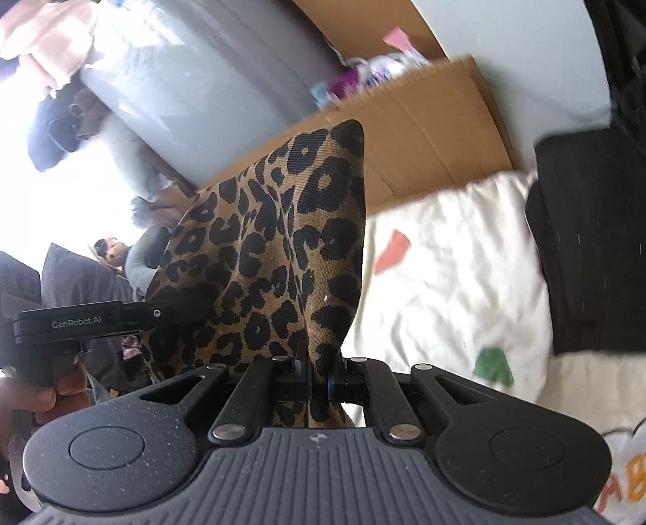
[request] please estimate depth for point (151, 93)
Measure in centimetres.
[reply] 51.9
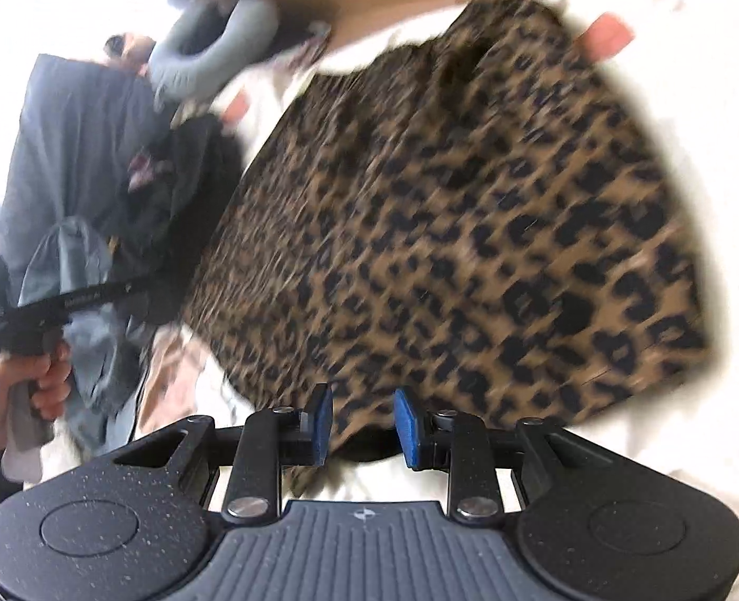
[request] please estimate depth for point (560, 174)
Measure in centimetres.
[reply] 19.4
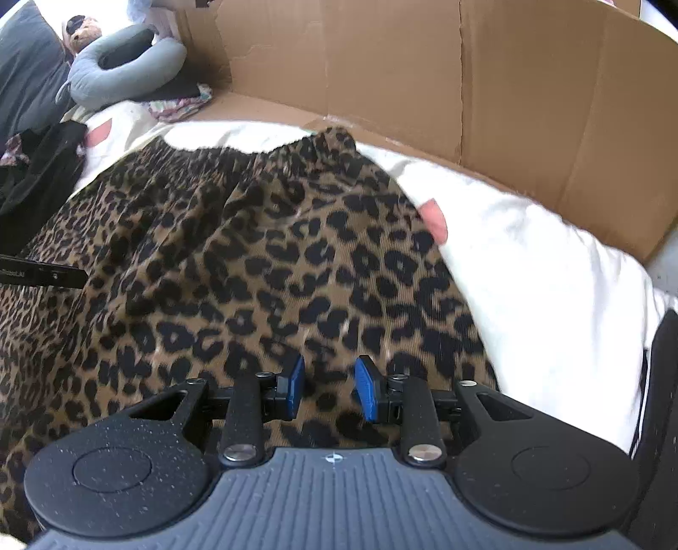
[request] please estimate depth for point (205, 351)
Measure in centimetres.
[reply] 17.5
